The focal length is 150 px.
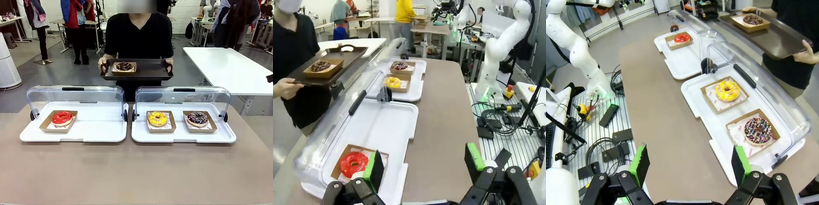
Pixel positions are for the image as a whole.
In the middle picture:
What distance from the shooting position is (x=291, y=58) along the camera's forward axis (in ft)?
1.52

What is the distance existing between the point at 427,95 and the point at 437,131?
9.87 inches

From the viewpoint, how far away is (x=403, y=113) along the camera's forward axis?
64.0 centimetres

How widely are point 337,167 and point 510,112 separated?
1.02 metres

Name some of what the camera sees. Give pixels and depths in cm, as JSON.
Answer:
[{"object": "red donut", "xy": [353, 163], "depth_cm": 41.0}]

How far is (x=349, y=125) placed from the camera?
0.55 m

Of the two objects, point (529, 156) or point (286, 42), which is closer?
point (286, 42)

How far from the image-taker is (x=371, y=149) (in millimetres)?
465

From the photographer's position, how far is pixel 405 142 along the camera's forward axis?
0.53 m

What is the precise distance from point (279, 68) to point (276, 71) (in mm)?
18

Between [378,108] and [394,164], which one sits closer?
[394,164]

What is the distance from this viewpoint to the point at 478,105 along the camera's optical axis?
931 millimetres

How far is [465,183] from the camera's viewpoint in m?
0.42

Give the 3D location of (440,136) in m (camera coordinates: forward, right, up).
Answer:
(0.579, 0.129, -0.119)

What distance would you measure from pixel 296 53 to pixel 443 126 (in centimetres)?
67.4

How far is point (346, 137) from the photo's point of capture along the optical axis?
1.636 ft

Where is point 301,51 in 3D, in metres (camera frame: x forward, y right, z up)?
(0.502, -0.433, 0.220)

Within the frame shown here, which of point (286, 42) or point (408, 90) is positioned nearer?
point (286, 42)
